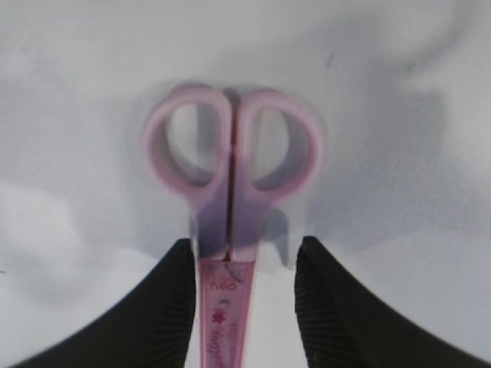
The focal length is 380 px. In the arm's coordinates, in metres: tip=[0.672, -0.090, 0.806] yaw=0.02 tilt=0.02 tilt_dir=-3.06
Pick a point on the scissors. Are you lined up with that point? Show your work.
Scissors: pixel (230, 177)
Where the gripper would land: (243, 245)
Offset right in the picture ~ -0.005 m
Offset up in the picture ~ 0.023 m
Picture right, in the arm's axes = (cos(yaw), sin(yaw)) = (cos(0.02), sin(0.02)) = (1.000, 0.020)
Picture up, in the arm's axes = (-sin(yaw), cos(yaw)) = (-0.020, 1.000)
Move = offset right * picture right + offset up * picture up = -0.005 * (1.000, 0.020) + 0.023 * (-0.020, 1.000) = (-0.005, 0.023) m
Target = tip + move = (0.672, -0.090) + (-0.005, 0.023) = (0.667, -0.067) m
Length of the move = sqrt((-0.005)**2 + 0.023**2) = 0.024 m
Lined up (within 0.02 m)? 0.024 >= 0.02, so no
